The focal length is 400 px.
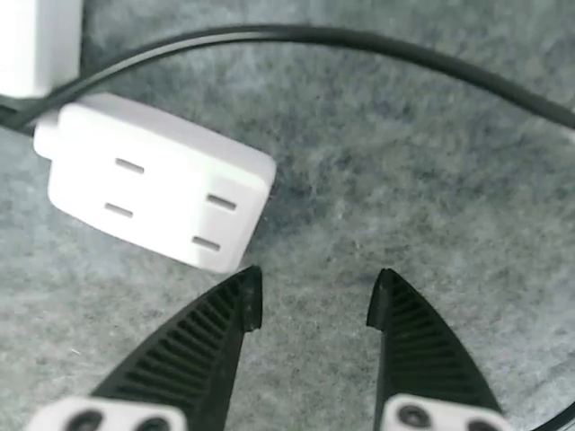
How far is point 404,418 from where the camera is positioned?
0.073 metres

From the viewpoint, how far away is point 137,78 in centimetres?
10.3

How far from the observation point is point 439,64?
9.9 cm

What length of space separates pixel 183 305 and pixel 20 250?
0.053 meters

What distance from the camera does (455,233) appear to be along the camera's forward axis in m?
0.120

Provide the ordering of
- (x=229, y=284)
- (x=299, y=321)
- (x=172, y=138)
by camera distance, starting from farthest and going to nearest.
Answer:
(x=299, y=321) > (x=229, y=284) > (x=172, y=138)

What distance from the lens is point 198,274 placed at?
0.128 m

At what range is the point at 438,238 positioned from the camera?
12.1 centimetres

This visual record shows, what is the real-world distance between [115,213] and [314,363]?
0.086 metres

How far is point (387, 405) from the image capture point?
0.249 ft

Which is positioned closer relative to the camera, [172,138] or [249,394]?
[172,138]

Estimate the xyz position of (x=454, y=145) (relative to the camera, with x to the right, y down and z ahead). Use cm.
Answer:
(4.2, -1.9, 10.8)

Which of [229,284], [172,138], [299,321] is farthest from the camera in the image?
[299,321]

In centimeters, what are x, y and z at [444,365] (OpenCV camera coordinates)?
(3.2, 3.2, 8.8)

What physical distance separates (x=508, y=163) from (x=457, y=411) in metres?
0.067

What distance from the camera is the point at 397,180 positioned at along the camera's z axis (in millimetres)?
113

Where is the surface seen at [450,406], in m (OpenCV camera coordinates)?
(0.029, 0.035, 0.076)

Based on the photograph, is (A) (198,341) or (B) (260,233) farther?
(B) (260,233)

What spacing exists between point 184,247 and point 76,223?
44mm

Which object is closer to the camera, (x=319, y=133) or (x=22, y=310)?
(x=319, y=133)

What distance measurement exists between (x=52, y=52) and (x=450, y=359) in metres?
0.107

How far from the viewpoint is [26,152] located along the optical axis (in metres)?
0.112

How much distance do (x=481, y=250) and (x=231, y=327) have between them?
0.251 ft
